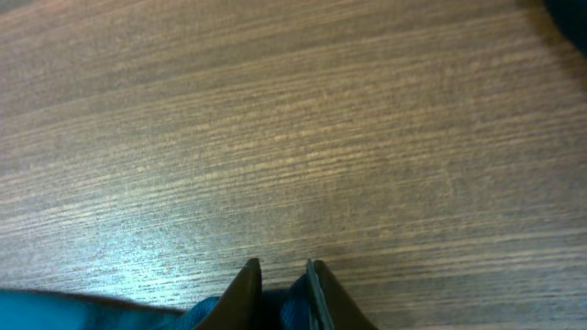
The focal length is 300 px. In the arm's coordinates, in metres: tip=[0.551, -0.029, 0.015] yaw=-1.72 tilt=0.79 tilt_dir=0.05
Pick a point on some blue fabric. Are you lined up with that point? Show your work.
Blue fabric: pixel (31, 311)
Spot straight below the gripper: (302, 272)
Gap right in the image: about -0.128 m
Gap up in the image: about -0.018 m
Image right, in the arm's axes = (cos(yaw), sin(yaw)) = (cos(-1.72), sin(-1.72)) = (-0.149, -0.989)
Image up, in the arm's axes = (-sin(yaw), cos(yaw)) = (0.989, -0.149)
Move = gap right * image right + gap up * image up = -0.128 * (-0.149, -0.989) + (-0.018) * (0.989, -0.149) = (0.001, 0.129) m
Target = tip + move = (0.551, -0.029) + (0.001, 0.129) = (0.552, 0.100) m
Length of the move = sqrt(0.001^2 + 0.129^2) = 0.129 m
Lined up (within 0.02 m)? 0.129 >= 0.02, so no
